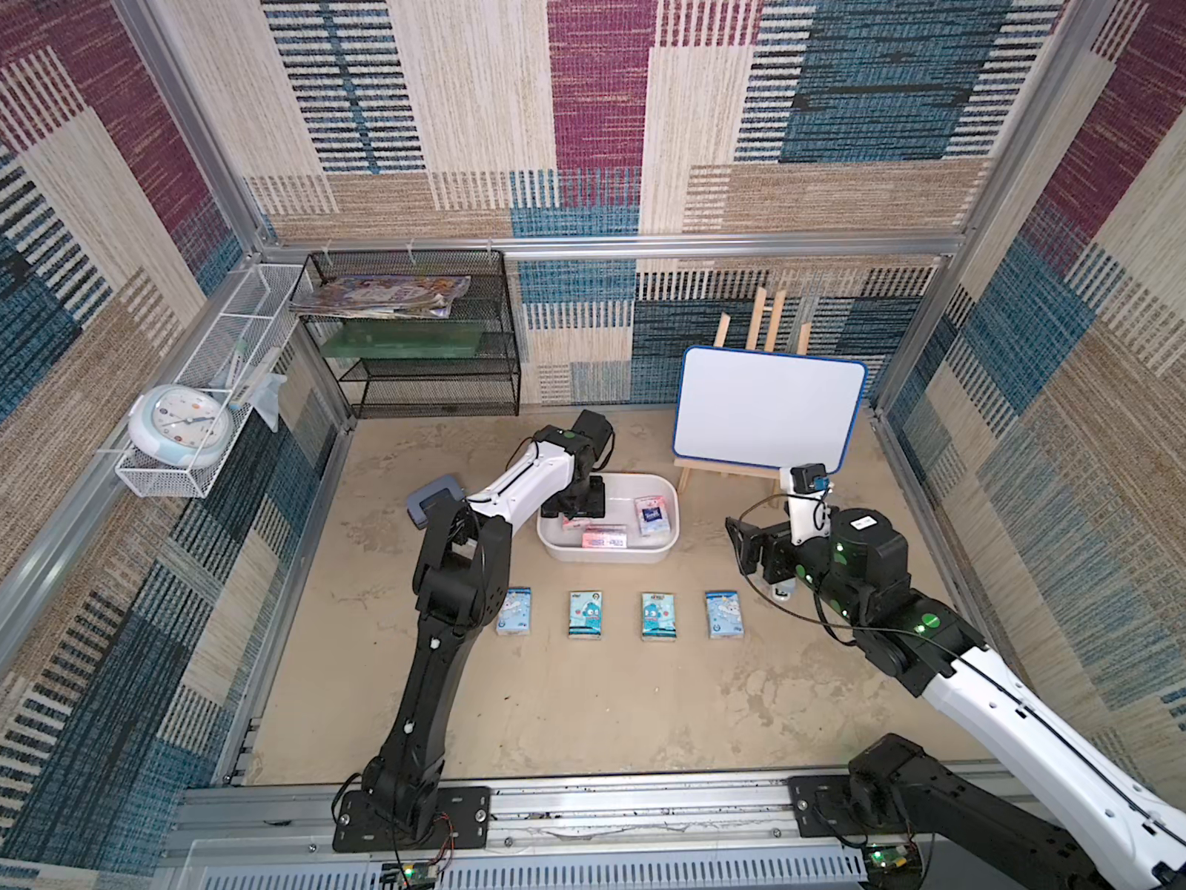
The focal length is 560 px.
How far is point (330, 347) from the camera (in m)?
0.937
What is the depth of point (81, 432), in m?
0.625
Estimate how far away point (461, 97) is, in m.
0.787
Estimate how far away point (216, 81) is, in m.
0.768
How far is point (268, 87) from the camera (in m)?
0.775
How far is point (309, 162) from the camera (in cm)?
85.2
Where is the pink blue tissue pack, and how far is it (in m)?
(653, 518), 1.015 m
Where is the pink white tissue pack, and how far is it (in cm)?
(591, 539), 92.7 cm
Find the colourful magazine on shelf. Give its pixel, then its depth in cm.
(403, 296), 87.2 cm
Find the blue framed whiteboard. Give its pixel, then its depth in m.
(731, 405), 0.954 m
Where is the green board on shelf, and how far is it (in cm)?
(351, 337), 101.7 cm
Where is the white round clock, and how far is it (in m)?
(184, 426), 0.686 m
